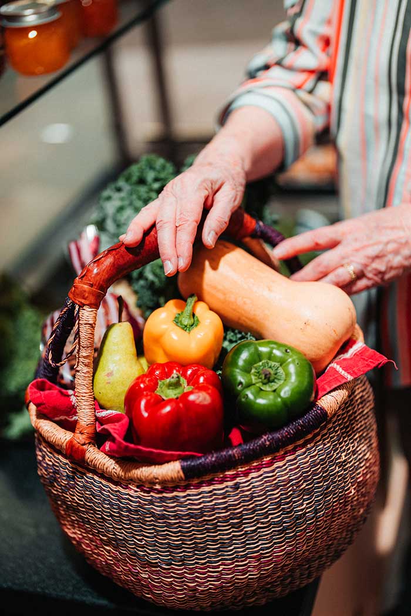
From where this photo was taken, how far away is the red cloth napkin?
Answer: 0.817 meters.
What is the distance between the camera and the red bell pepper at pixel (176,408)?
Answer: 0.801 meters.
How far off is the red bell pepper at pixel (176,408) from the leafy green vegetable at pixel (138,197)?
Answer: 0.337 meters.
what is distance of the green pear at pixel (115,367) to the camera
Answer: 0.875 meters.
